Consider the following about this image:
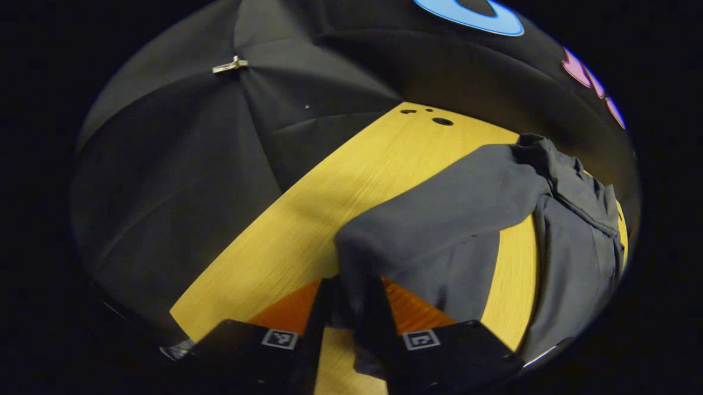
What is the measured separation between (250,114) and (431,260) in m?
0.572

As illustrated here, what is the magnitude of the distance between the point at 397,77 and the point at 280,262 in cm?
59.1

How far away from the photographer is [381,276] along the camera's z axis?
0.432ft

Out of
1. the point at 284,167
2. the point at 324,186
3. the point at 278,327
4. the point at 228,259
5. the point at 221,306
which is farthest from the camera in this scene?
the point at 284,167

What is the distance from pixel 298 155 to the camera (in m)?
0.591

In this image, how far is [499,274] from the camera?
0.126m

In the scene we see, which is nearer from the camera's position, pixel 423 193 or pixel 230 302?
pixel 230 302

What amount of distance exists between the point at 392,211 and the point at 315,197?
9.6 centimetres

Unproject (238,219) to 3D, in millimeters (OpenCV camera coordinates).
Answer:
(-353, 74, 520)

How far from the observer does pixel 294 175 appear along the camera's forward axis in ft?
2.032

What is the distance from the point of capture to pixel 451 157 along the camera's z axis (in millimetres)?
291

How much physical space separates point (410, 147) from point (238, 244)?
312mm

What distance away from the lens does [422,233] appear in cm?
16.2

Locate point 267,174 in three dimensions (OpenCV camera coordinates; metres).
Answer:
(-0.264, -0.085, 0.560)

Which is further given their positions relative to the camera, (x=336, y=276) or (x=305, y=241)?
(x=305, y=241)

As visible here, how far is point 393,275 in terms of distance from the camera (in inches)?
5.30

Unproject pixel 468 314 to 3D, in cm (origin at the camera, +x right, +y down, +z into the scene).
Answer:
(9.1, 10.2, 10.1)

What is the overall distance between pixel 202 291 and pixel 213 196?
1.330 ft

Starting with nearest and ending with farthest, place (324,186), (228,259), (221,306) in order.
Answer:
(221,306)
(228,259)
(324,186)

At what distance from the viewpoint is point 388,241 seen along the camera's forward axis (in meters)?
0.156

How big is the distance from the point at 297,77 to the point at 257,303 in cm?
59.6

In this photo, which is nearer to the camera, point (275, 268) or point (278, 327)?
point (278, 327)

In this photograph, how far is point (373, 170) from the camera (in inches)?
10.66
